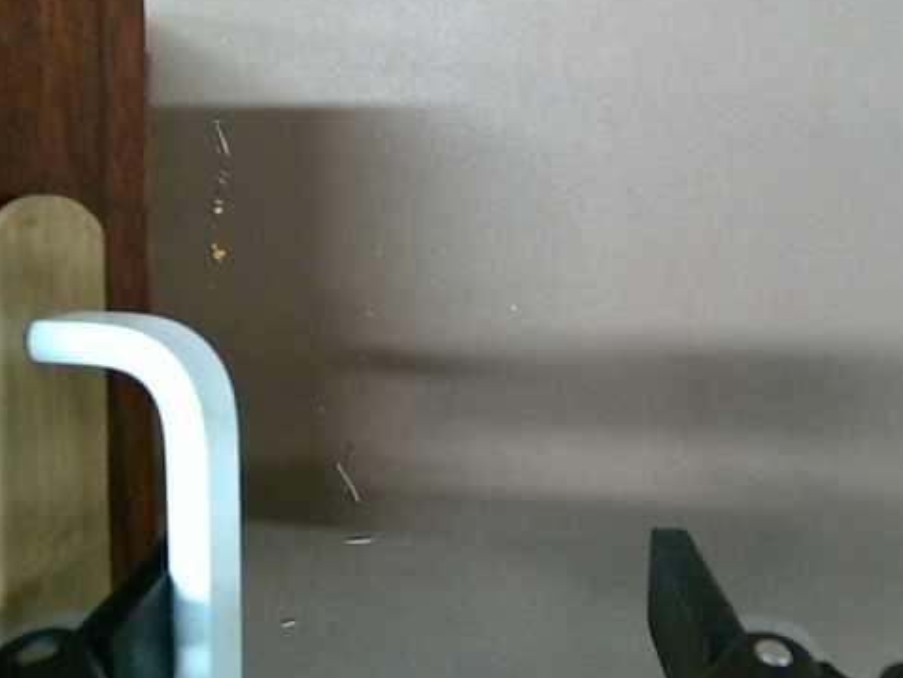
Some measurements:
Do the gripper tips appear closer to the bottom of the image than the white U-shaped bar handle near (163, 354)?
yes

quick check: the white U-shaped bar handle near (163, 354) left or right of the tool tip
left

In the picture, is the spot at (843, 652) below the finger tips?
yes

